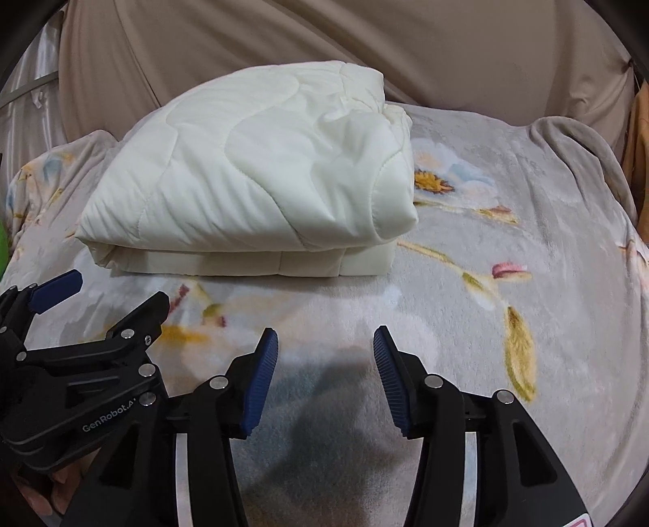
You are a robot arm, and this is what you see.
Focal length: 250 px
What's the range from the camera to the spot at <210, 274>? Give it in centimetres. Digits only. 16.2
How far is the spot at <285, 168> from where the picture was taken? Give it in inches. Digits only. 4.5
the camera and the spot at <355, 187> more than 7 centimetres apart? yes
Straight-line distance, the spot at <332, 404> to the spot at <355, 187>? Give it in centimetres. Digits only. 10.5
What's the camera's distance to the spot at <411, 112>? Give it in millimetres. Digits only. 376
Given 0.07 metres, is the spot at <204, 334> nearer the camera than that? no
